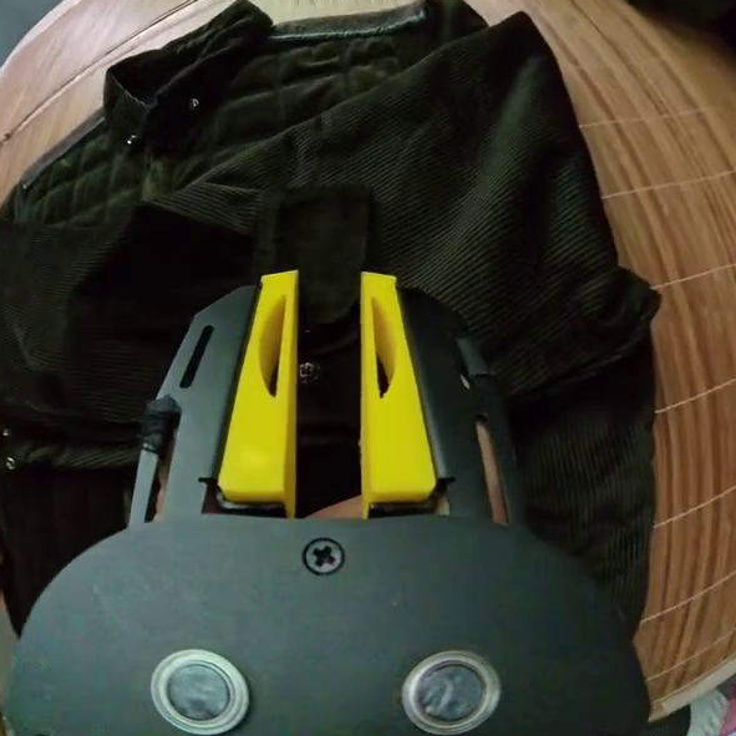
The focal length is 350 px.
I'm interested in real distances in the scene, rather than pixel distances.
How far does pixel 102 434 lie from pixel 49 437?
82mm

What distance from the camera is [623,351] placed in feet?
0.502

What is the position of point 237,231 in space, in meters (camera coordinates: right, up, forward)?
(-0.080, 0.082, 0.189)

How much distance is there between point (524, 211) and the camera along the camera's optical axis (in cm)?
16.1

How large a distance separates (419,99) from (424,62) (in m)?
0.033

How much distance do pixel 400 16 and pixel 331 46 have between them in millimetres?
67

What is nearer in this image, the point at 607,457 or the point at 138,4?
the point at 607,457

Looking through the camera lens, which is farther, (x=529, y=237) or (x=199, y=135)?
(x=199, y=135)

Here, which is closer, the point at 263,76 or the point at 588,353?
the point at 588,353

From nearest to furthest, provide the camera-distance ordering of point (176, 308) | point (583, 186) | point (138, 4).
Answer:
point (583, 186) → point (176, 308) → point (138, 4)

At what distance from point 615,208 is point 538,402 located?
14.0 cm

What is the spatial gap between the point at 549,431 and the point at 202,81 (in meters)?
0.371

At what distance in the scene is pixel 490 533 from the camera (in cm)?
5.5

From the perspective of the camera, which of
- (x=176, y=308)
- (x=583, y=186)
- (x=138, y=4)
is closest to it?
(x=583, y=186)

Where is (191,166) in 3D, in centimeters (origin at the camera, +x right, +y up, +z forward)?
(-14.5, 16.0, 22.5)

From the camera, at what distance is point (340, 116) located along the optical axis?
19.1 centimetres

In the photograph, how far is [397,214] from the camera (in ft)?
0.603

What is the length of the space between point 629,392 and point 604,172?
0.478ft

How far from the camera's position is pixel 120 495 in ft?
0.694

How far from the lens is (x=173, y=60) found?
0.228 metres

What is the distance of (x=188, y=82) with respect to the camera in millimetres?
207

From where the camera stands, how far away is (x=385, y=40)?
7.85 inches

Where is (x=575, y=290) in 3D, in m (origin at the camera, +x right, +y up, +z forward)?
(0.108, 0.034, 0.158)
